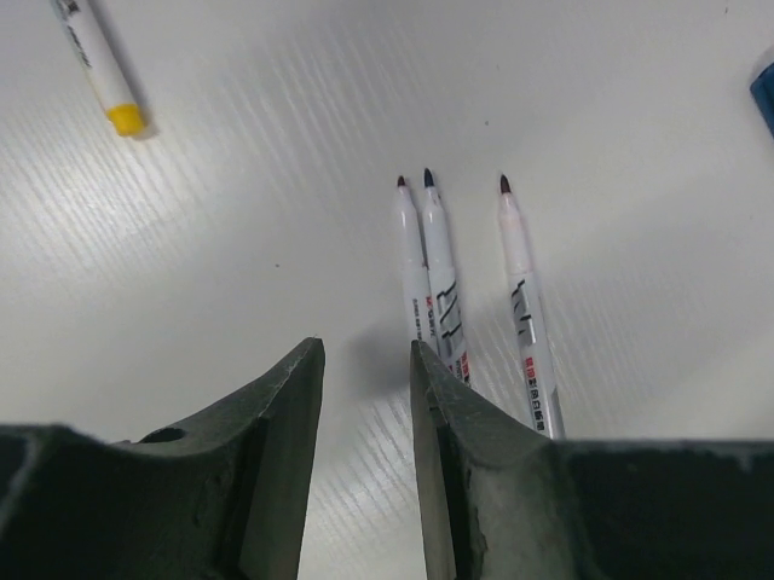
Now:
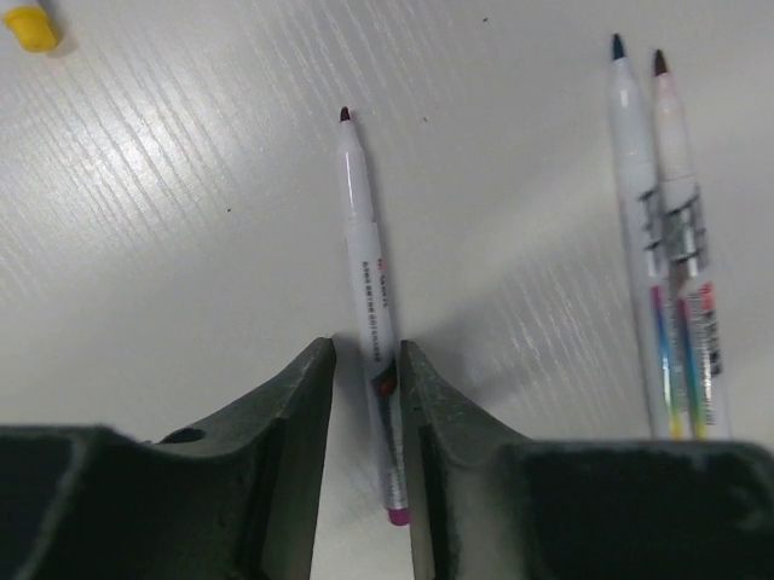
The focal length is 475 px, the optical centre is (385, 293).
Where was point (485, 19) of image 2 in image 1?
[487, 123]
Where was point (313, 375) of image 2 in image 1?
on the gripper
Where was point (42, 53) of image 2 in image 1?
[129, 137]
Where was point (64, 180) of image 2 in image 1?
[138, 238]
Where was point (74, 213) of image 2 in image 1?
[144, 266]
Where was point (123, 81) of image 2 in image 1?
[196, 160]
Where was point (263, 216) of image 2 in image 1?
[306, 271]
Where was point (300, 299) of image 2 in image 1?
[334, 339]
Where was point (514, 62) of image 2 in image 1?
[509, 155]
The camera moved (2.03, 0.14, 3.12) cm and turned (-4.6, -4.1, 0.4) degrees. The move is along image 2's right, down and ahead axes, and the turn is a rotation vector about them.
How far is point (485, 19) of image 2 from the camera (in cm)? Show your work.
Same point in image 1: (487, 123)
Lens distortion: small
With the camera's turn undone = (487, 123) rotated by (4.6, 4.1, -0.4) degrees = (526, 74)
Parallax in y = 74 − 19 = 55 px
Pixels from centre = 74 − 293 = -219 px
Depth = (focal length × move down − pixels from centre × move ahead) / parallax = (475 × 0.14 − (-219) × 3.12) / 55 = (66.5 − (-683.28)) / 55 = 749.78 / 55 = 13.6 cm
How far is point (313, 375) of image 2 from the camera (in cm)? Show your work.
Same point in image 1: it moves with the camera, so can't triangulate
Depth by eye ≈ 11.0 cm
